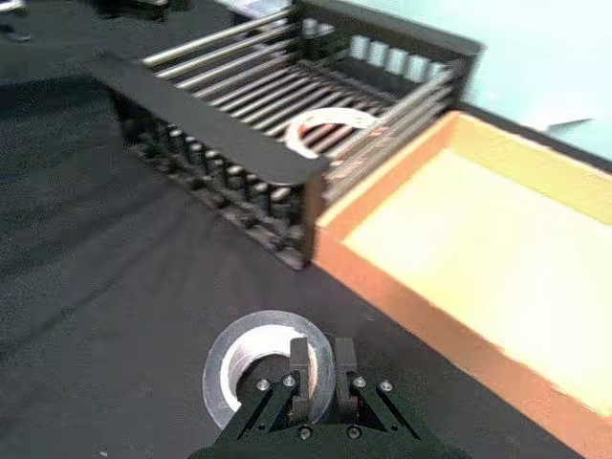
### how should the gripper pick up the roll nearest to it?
pinch the ring wall, one finger inside the hole

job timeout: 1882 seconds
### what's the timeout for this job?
1882 seconds

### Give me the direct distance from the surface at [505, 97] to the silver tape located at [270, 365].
~39.3 centimetres

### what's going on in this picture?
a black gripper is reaching down to a roll of tape on a dark surface, with a rack of metal rods and an open shallow box nearby.

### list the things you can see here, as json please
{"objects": ["roll of tape", "black rack with metal rods", "pale ring on the rack", "shallow open box", "black gripper", "dark cloth surface"]}

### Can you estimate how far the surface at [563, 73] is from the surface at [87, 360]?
roughly 47.2 centimetres

